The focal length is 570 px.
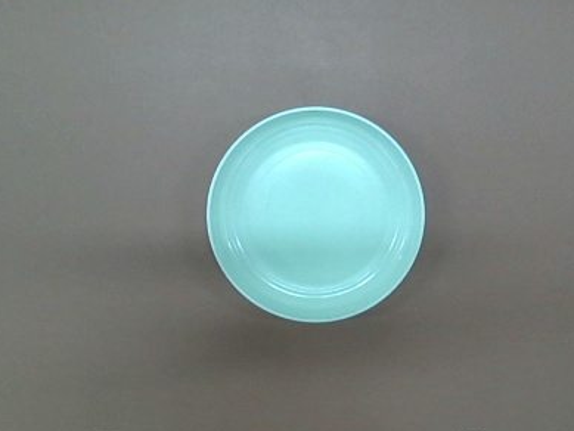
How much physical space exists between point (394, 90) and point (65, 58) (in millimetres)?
299

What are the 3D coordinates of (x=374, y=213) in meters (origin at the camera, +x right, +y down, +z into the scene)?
(0.082, -0.002, 0.536)

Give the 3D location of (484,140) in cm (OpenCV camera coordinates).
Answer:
(18.7, -7.0, 53.1)

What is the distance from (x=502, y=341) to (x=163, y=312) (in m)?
0.338

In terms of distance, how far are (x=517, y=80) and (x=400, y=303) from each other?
0.238 meters

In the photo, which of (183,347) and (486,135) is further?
(183,347)

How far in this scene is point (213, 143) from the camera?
0.537m

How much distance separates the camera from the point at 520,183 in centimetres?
53.6

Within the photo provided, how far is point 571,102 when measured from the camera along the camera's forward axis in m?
0.524

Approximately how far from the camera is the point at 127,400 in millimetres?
574

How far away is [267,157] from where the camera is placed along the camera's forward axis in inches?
20.86

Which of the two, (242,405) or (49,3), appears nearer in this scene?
(49,3)

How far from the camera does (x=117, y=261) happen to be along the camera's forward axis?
55.5cm

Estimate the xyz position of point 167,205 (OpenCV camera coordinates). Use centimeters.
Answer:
(-11.1, -0.9, 54.6)

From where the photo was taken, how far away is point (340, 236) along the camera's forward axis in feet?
1.773

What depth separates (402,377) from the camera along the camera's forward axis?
565mm

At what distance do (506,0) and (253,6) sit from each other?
0.757ft

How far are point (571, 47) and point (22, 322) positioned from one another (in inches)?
22.93

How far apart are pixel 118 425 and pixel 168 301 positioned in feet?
0.460

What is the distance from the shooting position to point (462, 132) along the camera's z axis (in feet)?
1.741

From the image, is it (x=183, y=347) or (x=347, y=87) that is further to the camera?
(x=183, y=347)
